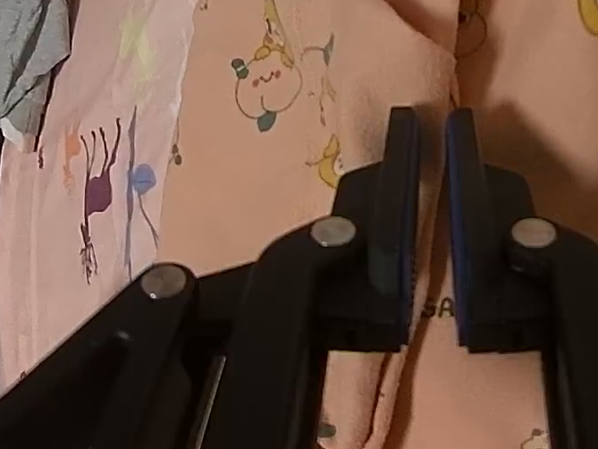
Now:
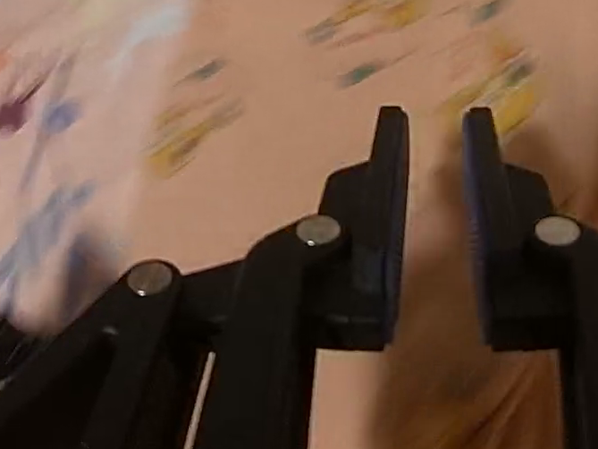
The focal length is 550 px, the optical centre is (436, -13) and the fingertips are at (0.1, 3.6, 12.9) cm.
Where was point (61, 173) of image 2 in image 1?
[155, 235]
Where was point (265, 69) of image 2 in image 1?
[309, 65]
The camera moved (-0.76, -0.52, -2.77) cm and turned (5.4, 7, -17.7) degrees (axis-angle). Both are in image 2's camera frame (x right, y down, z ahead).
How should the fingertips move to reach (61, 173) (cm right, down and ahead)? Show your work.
Same point in image 1: (155, 235)
Lens distortion: too large to triangulate
Depth by eye: about 24.1 cm
Right of the camera: about -21.0 cm
Down from the camera: about 10.4 cm
From the fingertips = (right, down, depth) - fingertips = (-21.0, 10.4, 24.1) - (0.1, 3.6, 12.9) = (-21.1, 6.8, 11.2) cm
Would closing now pinch that exact spot? no
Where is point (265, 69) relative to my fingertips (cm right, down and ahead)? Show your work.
Same point in image 1: (309, 65)
Lens distortion: too large to triangulate
Depth by eye: about 20.0 cm
Right of the camera: about -6.5 cm
Down from the camera: about 3.1 cm
From the fingertips = (right, down, depth) - fingertips = (-6.5, 3.1, 20.0) - (0.1, 3.6, 12.9) = (-6.6, -0.5, 7.1) cm
Would closing now pinch that exact spot? no
